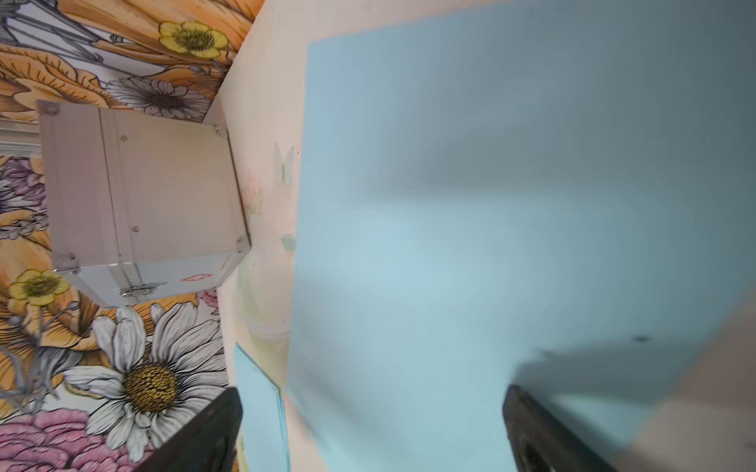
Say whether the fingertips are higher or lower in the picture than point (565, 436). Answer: Higher.
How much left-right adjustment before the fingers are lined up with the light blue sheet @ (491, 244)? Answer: 4.6 cm right.
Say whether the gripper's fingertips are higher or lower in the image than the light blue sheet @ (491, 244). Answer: Lower.
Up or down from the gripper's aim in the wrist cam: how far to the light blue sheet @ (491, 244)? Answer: 4.3 cm up.
